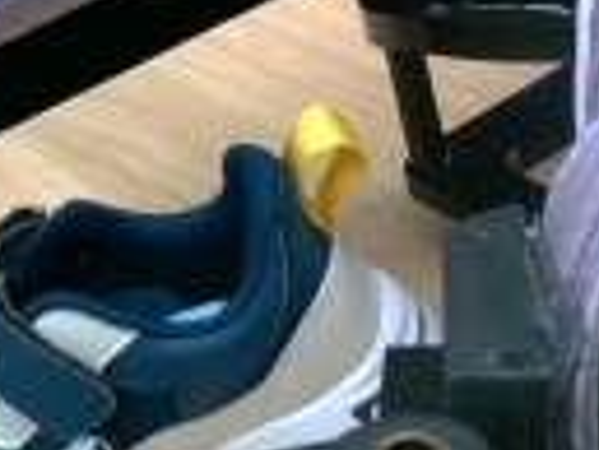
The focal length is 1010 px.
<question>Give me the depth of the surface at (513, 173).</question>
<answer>about 40.9 cm</answer>
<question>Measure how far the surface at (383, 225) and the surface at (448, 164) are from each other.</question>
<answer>about 3.8 cm</answer>
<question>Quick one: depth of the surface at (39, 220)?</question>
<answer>about 32.4 cm</answer>
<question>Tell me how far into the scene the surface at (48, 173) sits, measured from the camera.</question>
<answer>about 54.7 cm</answer>
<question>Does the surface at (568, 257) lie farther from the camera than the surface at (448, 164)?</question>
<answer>no</answer>
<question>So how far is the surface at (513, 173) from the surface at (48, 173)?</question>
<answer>about 25.5 cm</answer>
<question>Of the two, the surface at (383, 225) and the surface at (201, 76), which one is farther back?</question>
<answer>the surface at (201, 76)</answer>
